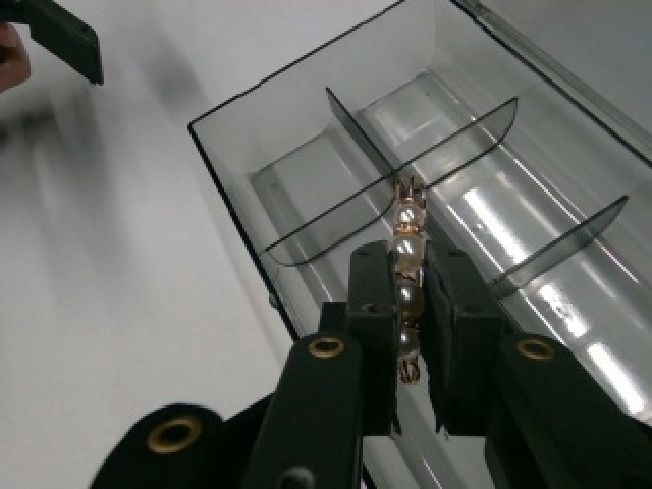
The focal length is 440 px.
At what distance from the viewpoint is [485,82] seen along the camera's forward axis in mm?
210

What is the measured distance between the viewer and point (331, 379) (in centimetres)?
6.2

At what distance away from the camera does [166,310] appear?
207mm

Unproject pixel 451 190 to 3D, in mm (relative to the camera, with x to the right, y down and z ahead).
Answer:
(55, -24, 190)

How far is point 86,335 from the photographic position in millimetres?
213

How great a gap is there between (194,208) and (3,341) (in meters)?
0.111

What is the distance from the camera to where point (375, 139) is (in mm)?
213

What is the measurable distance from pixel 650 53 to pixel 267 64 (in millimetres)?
198

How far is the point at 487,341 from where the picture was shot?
6.9cm

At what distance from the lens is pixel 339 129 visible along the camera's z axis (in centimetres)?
22.2

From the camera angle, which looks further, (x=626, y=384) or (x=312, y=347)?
(x=626, y=384)

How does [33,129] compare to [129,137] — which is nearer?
[129,137]

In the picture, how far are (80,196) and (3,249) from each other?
0.050 meters

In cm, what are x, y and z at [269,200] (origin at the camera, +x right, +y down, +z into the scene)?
(-2.6, -2.1, 21.6)

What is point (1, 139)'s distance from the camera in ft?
0.989

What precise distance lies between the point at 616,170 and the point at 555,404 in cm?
15.7

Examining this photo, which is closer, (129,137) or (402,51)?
(402,51)

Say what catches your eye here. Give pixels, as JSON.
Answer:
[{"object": "pearl-and-gold brooch", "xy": [404, 296]}]
